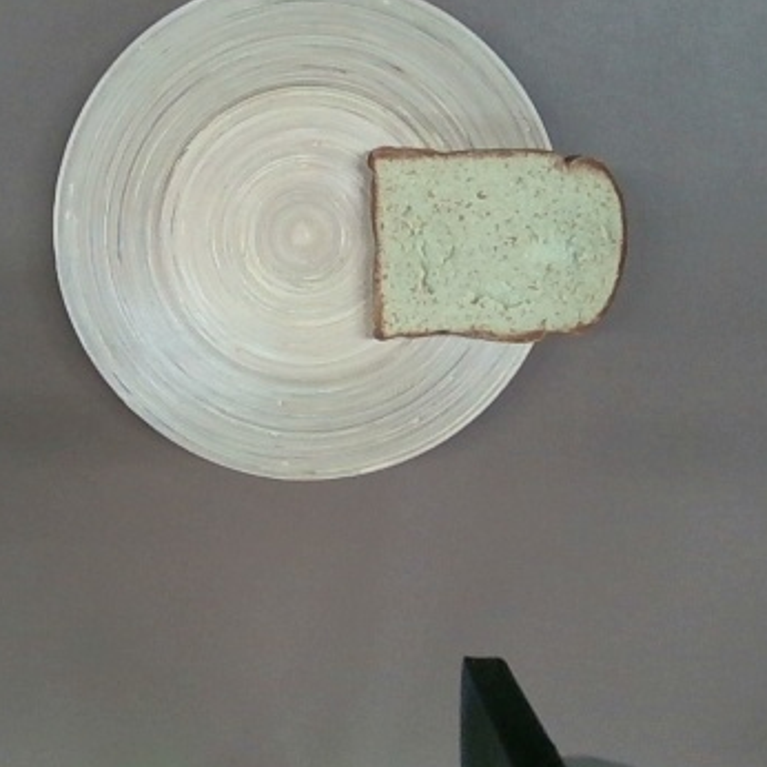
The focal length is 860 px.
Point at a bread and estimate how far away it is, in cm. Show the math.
Position in the image: (497, 242)
Opposite edges: (376, 243), (624, 247)
Size in the image = √((624 − 376)² + (247 − 243)²) = 248 px
Physical size ≈ 14.0 cm
Distance = focal length × physical size / size in the image = 860 × 14.0 / 248 = 48.5 cm
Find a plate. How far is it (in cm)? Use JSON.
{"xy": [211, 222], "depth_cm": 53.8}
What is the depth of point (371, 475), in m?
0.592
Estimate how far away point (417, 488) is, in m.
0.593
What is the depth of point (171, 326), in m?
0.547
